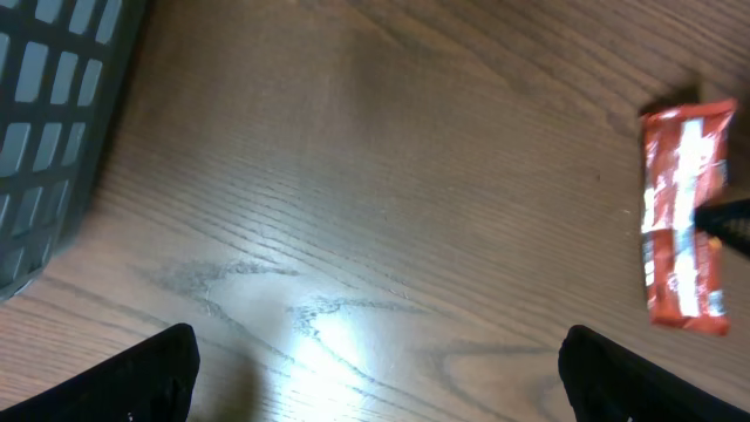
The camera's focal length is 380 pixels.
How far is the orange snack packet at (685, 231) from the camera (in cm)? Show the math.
Actual span ≈ 17.2 cm
Edge pixels: (682, 327), (689, 106)
Apparent span = √((689 − 682)² + (327 − 106)²) = 221 px
Distance = focal length × actual span / apparent span = 380 × 17.2 / 221 = 29.6 cm
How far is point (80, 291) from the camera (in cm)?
28.4
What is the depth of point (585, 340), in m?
0.085
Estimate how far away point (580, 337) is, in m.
0.087
